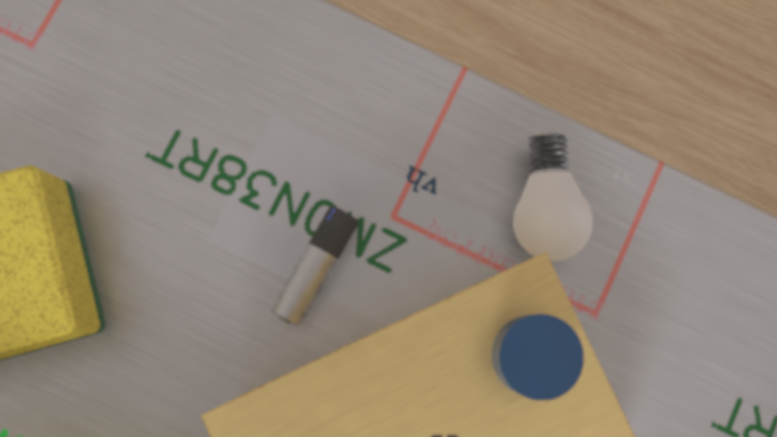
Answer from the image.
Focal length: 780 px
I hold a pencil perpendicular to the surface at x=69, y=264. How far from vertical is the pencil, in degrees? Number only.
90
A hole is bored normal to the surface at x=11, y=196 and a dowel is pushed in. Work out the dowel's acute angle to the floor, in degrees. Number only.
90
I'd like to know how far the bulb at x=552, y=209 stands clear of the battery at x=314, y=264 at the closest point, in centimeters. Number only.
6.5
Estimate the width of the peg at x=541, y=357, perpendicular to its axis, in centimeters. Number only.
2.7
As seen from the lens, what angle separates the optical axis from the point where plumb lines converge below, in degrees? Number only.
8
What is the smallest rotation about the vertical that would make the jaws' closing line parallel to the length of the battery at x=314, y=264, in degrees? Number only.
61
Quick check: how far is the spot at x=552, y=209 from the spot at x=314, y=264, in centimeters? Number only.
9.9
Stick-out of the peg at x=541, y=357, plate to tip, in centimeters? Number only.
1.8
